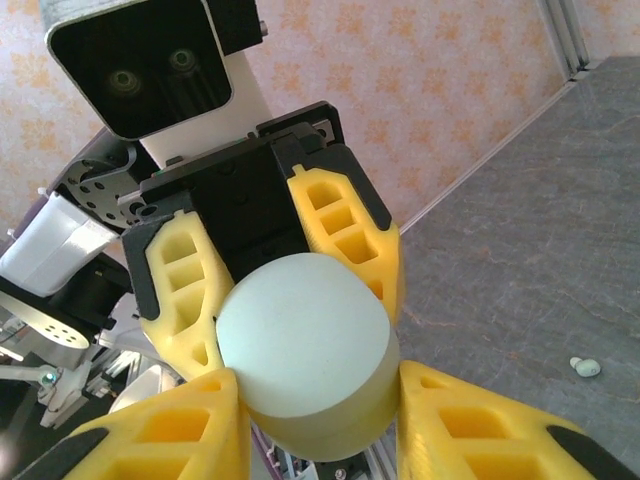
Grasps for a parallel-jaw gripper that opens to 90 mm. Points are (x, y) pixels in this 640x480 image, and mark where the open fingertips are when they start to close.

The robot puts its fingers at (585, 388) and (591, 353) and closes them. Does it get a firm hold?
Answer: Yes

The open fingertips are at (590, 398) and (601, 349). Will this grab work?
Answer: Yes

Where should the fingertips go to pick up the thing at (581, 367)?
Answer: [[584, 400], [587, 342]]

